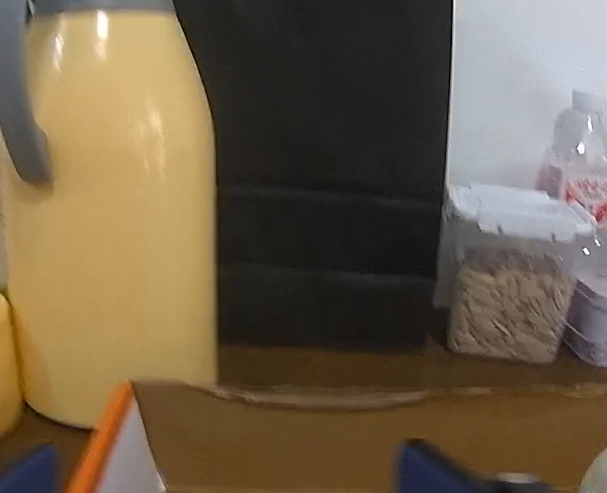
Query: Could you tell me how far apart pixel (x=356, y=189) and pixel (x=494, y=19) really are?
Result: They're about 239 millimetres apart.
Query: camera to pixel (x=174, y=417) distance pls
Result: Close to 280 millimetres.
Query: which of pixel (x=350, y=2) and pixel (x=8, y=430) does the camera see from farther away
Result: Pixel (x=350, y=2) is deeper.
